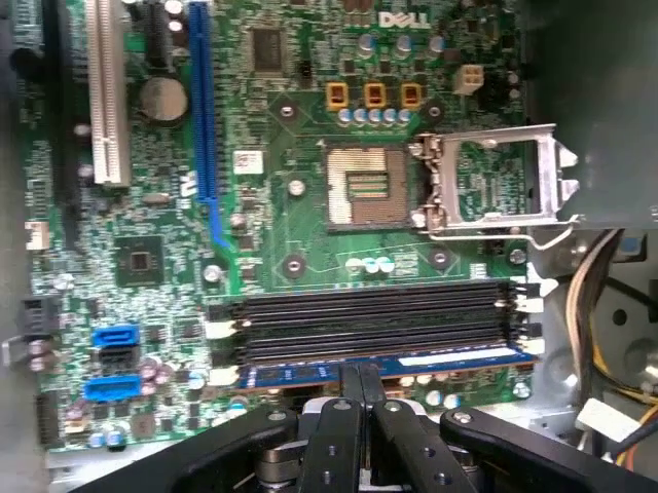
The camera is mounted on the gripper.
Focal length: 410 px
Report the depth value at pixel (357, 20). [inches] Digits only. 7.9
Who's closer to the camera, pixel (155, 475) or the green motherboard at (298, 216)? pixel (155, 475)
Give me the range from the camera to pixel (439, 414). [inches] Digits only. 8.1
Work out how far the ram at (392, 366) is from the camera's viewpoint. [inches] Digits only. 7.2
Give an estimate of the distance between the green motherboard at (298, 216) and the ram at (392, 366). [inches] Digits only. 3.3
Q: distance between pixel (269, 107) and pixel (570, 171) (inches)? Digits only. 5.8
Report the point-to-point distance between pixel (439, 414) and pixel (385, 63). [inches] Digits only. 7.1
